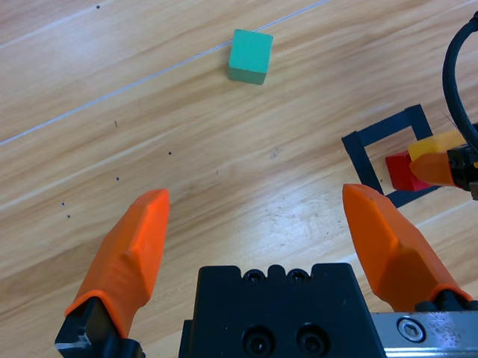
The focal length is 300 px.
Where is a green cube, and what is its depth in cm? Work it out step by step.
Location: (249, 59)
Edge pixels: (245, 82), (254, 32)
Apparent size = √((254 - 245)² + (82 - 32)²) = 51 px
Physical size ≈ 5.2 cm
Depth = focal length × physical size / apparent size = 300 × 5.2 / 51 = 30.6 cm
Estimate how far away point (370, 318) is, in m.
0.066
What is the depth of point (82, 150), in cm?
33.6
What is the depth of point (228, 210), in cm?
34.1
